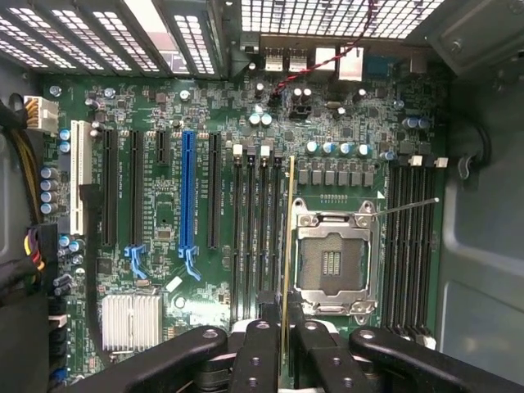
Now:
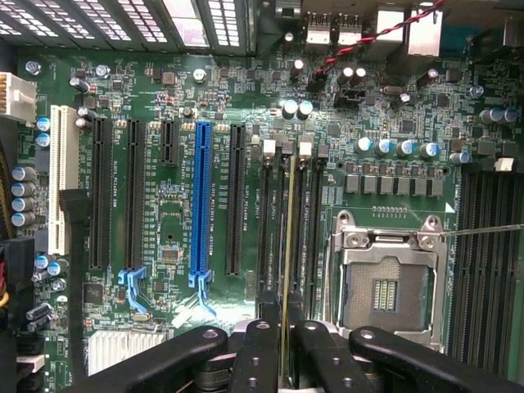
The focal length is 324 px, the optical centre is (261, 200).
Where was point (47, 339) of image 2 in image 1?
[68, 302]
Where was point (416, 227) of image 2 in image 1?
[355, 210]
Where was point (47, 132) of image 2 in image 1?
[68, 140]
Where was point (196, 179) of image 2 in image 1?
[184, 175]
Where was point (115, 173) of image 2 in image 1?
[121, 172]
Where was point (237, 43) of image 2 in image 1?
[212, 72]
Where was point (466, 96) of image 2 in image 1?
[391, 108]
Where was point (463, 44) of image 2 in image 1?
[386, 69]
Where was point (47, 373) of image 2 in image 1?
[69, 329]
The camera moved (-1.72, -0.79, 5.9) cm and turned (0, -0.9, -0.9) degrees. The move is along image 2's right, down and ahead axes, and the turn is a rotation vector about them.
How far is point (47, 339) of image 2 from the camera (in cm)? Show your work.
In image 1: (68, 302)
Lens distortion: small
Corrected for the turn = (68, 302) rotated by (0, 0.9, 0.9) degrees = (73, 298)
Shift in y = 298 - 339 = -41 px
Pixels from centre = 298 - 200 = 98 px
Depth = (focal length * move down - pixels from centre * move ahead) / shift = (324 * (-0.79) - 98 * 5.9) / (-41) = (-255.96 - 578.2) / (-41) = -834.16 / (-41) = 20.3 cm
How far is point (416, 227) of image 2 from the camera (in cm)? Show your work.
In image 1: (355, 210)
Lens distortion: small
Corrected for the turn = (355, 210) rotated by (0, 0.9, 0.9) degrees = (360, 212)
Shift in x = 360 - 416 = -56 px
Pixels from centre = 360 - 261 = 99 px
Depth = (focal length * move right - pixels from centre * move ahead) / shift = (324 * (-1.72) - 99 * 5.9) / (-56) = (-557.28 - 584.1) / (-56) = -1141.38 / (-56) = 20.4 cm
